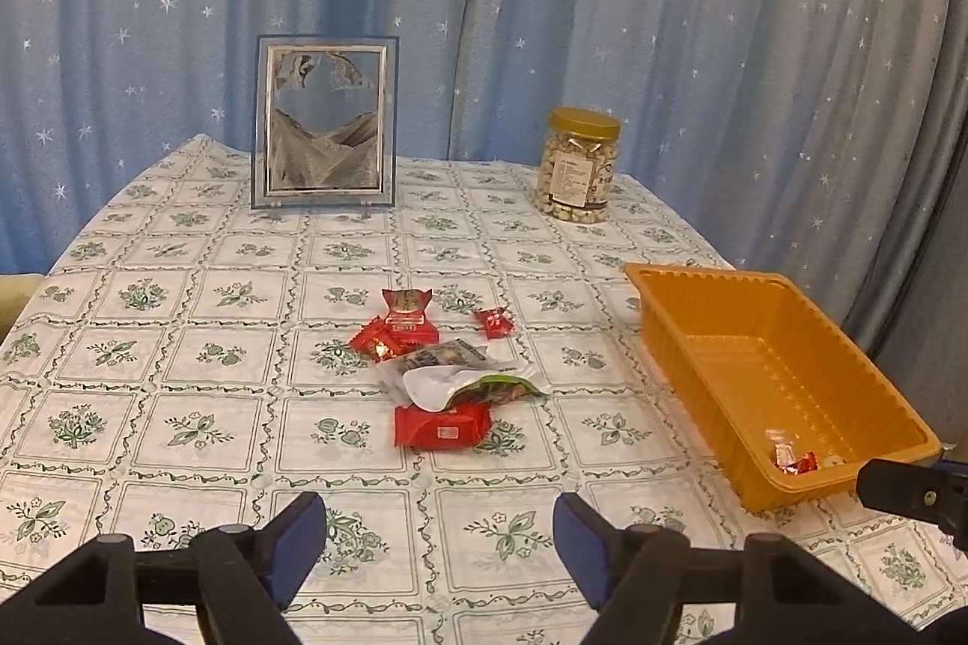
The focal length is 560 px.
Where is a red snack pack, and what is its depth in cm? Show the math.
Pixel: (462, 425)
Opposite edges: (395, 428), (490, 425)
Size in the image = √((490 − 395)² + (428 − 425)²) = 95 px
True size ≈ 6.3 cm
Distance = focal length × true size ÷ size in the image = 560 × 6.3 ÷ 95 = 37.1 cm
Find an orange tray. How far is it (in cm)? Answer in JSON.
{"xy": [753, 358], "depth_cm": 50.1}
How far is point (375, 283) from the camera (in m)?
0.526
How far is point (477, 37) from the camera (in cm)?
77.4
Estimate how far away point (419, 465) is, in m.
0.359
